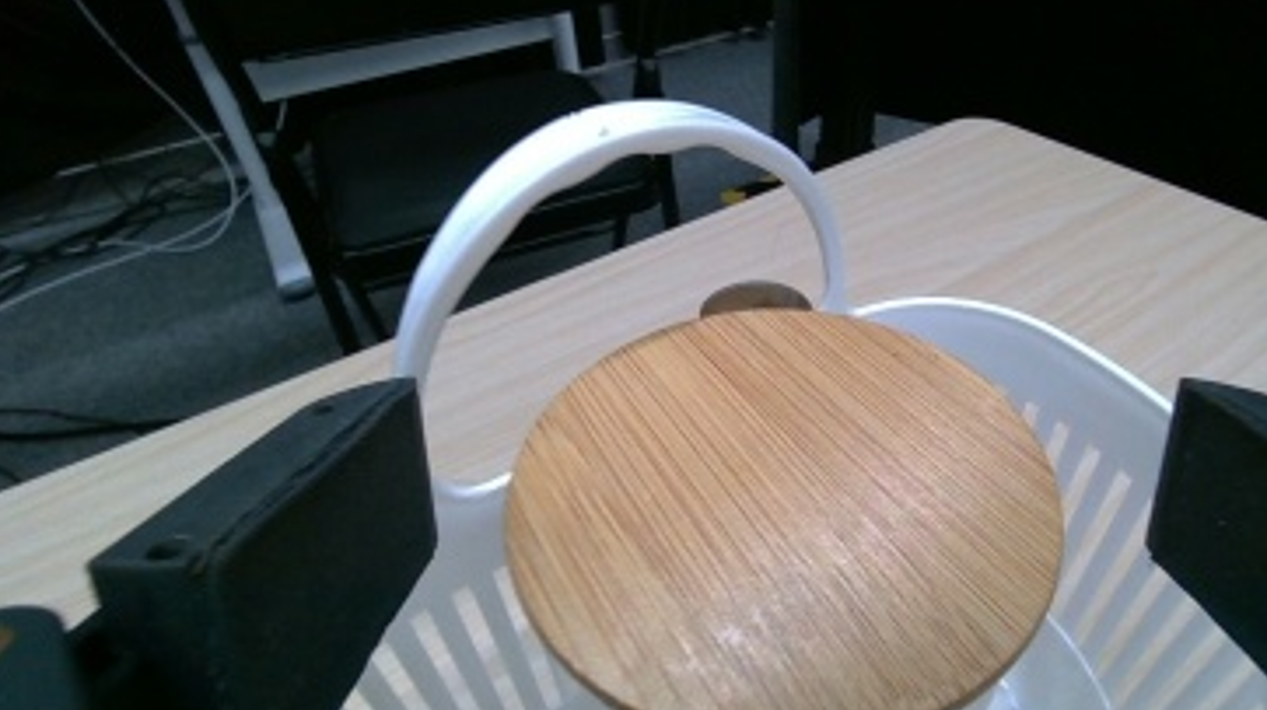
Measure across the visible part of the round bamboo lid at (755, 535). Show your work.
Real span ≈ 6.2 cm
Edge pixels: (509, 535), (1062, 535)
Span in the image = 1062 - 509 = 553 px
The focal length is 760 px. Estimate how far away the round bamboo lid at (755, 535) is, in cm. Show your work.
Distance = focal length · real span / span in the image = 760 · 6.2 / 553 = 8.5 cm
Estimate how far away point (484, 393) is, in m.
0.301
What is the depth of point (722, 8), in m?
2.436
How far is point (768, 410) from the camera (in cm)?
10.1
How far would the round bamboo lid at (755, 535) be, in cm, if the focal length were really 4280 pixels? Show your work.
Distance = focal length · real span / span in the image = 4280 · 6.2 / 553 = 48.0 cm
